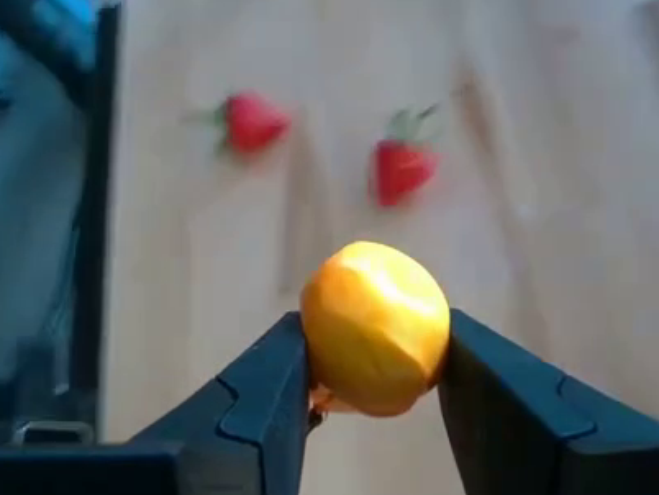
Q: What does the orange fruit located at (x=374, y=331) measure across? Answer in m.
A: 0.025 meters.
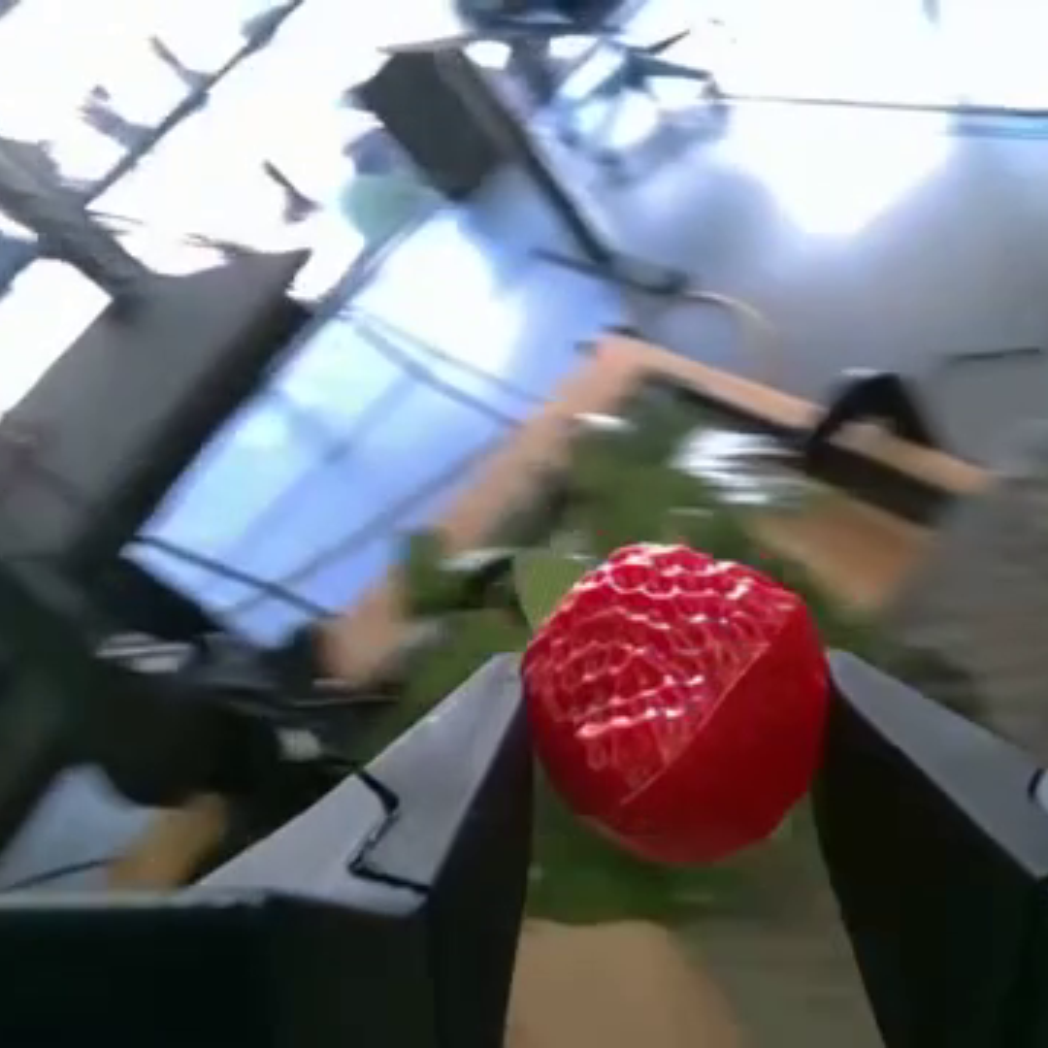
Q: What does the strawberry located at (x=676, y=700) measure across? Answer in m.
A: 0.030 meters.
